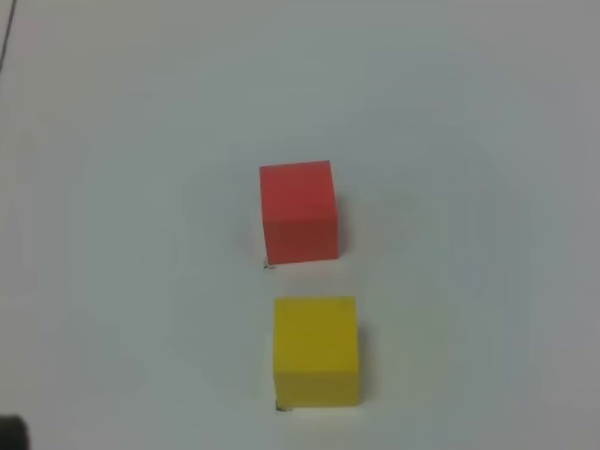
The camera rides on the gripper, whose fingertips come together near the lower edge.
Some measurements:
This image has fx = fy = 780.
(1) Estimate depth: the red cube at x=296, y=209. A rough figure will do.
Solution: about 41 cm
(2) The yellow cube at x=318, y=350, left or right of the fingertips, and how much? A rough figure will do.
Solution: right: 2 cm
